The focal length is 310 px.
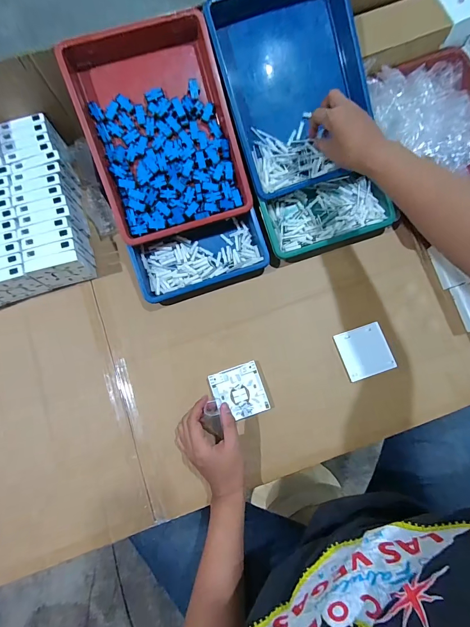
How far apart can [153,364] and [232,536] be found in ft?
0.96

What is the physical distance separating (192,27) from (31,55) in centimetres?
25.8

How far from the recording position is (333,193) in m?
0.60

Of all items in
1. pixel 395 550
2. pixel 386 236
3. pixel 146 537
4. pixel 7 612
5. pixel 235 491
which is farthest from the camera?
pixel 7 612

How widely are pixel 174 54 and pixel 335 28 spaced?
27.9 cm

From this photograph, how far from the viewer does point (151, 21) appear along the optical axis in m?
0.51

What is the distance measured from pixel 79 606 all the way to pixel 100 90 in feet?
5.19

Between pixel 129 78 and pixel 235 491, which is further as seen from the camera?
pixel 129 78

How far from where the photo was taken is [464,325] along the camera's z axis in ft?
1.85

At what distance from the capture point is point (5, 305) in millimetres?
608

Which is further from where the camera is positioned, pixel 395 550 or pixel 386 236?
pixel 386 236

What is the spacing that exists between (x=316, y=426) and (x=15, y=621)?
1.41 m

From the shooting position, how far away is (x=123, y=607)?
112.6 cm

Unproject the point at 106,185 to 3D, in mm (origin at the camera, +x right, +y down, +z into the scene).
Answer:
(-214, -213, 526)

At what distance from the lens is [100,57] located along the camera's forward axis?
514 millimetres

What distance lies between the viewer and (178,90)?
0.57 meters

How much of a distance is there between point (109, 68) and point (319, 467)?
130.1cm

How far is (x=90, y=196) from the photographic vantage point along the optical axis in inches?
24.57

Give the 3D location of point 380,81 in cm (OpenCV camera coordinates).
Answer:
(27.8, -44.2, 60.4)

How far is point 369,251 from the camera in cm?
59.2

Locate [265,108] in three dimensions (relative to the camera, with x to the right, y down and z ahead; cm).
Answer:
(5.4, -36.1, 56.0)

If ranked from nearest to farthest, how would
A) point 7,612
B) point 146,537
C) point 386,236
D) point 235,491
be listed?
point 235,491 → point 146,537 → point 386,236 → point 7,612

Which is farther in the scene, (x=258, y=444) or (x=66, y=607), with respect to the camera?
(x=66, y=607)
